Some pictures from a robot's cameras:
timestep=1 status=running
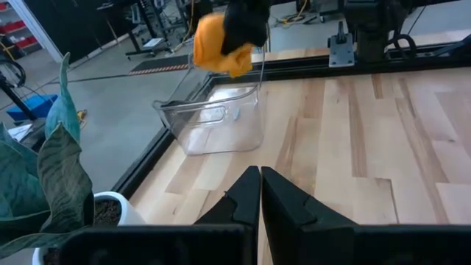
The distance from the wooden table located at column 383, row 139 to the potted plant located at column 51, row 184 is 15.1 in.
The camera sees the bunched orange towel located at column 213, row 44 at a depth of 15.9 in.
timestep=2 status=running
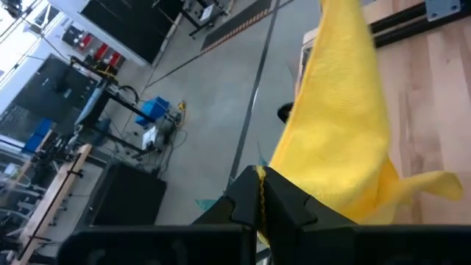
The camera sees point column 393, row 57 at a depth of 20.8 in.
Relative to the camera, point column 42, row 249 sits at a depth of 98.9 in.
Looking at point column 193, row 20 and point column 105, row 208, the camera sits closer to point column 105, row 208.
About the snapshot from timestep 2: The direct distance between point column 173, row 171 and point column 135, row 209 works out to 23.1 in.
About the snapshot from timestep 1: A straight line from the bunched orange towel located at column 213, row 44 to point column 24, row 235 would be 13.5 in long.
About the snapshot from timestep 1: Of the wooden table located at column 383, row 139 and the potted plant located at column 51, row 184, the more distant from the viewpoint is the wooden table.
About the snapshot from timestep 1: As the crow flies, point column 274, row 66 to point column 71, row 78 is 196.7 in.
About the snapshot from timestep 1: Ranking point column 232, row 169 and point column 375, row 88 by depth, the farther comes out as point column 375, row 88.
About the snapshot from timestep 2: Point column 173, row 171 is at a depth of 108.4 in.
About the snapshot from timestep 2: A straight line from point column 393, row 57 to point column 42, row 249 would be 135.0 in long.
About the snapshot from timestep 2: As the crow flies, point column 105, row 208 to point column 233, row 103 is 62.4 in.
